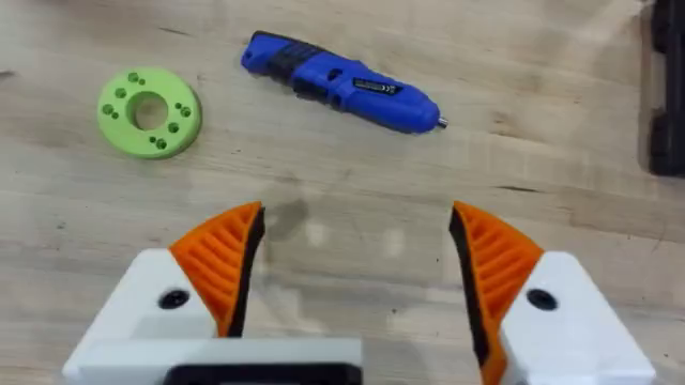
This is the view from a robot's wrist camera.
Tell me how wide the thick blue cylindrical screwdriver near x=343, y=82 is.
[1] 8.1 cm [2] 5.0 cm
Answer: [2]
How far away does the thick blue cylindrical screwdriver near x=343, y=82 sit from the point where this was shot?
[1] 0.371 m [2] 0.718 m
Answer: [1]
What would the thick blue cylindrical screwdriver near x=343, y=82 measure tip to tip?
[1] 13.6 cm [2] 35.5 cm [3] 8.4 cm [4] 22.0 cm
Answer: [4]
